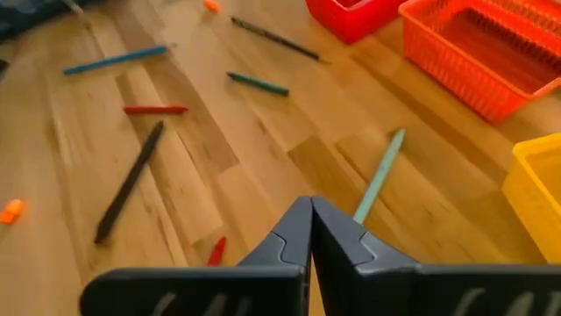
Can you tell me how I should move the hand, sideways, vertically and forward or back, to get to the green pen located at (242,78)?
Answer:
65 millimeters to the left, 24 millimeters up and 266 millimeters forward
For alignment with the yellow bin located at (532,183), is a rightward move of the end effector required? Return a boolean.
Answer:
True
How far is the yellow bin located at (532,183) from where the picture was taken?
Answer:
204 millimeters
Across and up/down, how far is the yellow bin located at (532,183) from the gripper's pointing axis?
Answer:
168 millimeters to the right and 33 millimeters down
